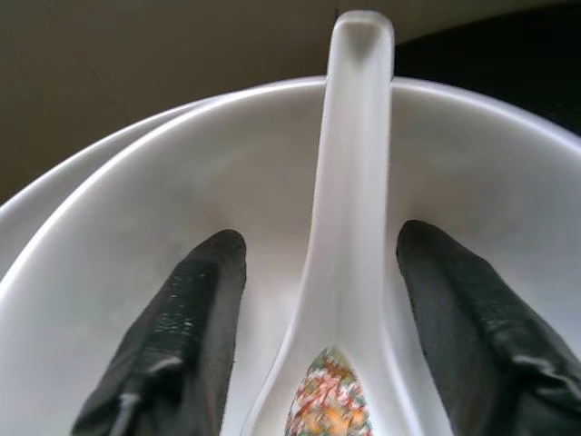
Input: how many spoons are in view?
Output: There is one spoon.
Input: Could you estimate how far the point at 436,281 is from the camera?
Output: 3.2 inches
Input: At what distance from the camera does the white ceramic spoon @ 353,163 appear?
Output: 3.6 inches
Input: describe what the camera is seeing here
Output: Two dark gripper fingers are on either side of a white spoon holding small red, orange and white bits, with white round dishware behind it.
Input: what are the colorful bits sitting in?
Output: in the white spoon
